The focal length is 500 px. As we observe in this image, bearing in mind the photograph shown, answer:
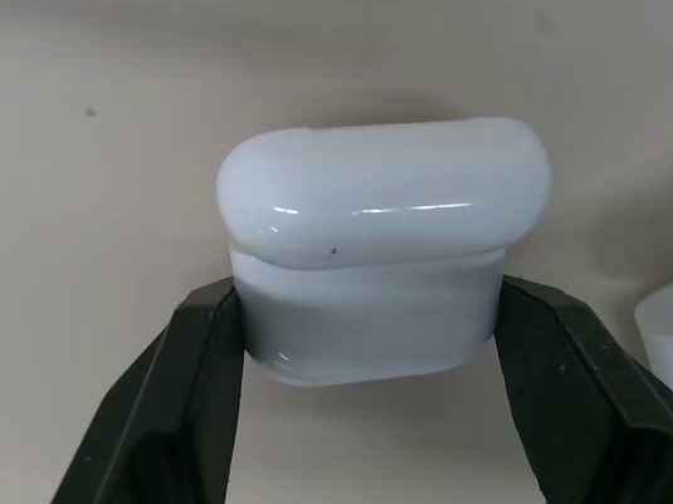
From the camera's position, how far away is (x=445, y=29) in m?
0.09

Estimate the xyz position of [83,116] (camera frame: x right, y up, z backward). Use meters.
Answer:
(-0.045, 0.024, -0.086)

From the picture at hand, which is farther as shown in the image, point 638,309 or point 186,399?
point 638,309

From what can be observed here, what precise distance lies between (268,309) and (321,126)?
3.3 centimetres

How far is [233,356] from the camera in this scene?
83 mm

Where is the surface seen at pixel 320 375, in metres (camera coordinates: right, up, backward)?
(-0.003, -0.022, -0.088)

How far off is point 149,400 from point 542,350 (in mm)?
59

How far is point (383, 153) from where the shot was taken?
77 millimetres

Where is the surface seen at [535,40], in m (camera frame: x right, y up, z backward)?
(0.035, 0.037, -0.088)

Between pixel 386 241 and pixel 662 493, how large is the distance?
48 mm

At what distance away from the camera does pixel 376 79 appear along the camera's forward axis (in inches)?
3.37

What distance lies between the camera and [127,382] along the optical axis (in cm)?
6.5

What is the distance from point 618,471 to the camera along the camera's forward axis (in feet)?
0.21

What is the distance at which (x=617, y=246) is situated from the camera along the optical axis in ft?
0.33

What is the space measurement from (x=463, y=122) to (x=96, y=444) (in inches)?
2.83

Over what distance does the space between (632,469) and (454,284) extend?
1.43 inches

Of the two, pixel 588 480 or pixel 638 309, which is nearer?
pixel 588 480

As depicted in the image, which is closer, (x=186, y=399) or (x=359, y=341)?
(x=186, y=399)

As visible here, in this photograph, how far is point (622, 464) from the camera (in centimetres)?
6.2

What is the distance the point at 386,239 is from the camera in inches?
2.99

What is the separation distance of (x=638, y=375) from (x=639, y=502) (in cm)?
1.6
